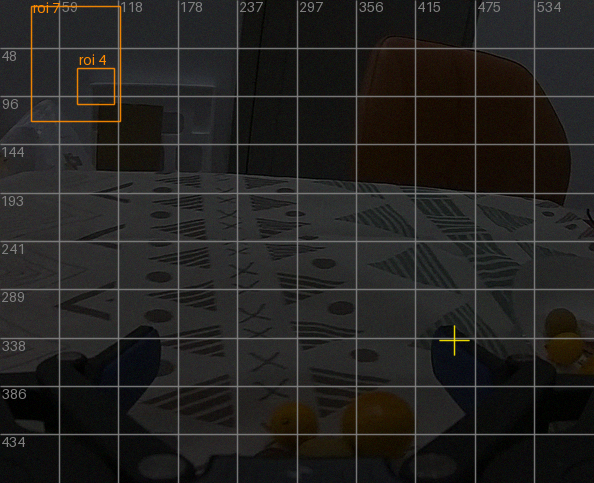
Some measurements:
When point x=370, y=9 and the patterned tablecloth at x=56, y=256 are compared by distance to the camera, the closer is the patterned tablecloth at x=56, y=256.
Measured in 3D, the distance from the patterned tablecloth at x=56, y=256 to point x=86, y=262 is 29 millimeters.
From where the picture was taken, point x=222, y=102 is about 1604 millimeters away.
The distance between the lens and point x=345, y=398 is 253 millimeters.
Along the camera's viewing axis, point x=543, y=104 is 772 millimeters out.
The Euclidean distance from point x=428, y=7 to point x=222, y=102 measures 848 millimeters.
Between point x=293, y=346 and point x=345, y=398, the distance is 48 millimeters.
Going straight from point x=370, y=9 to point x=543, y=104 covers 947 millimeters.
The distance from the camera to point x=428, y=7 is 1513 millimeters.
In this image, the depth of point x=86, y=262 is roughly 324 millimeters.
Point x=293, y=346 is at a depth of 281 millimeters.
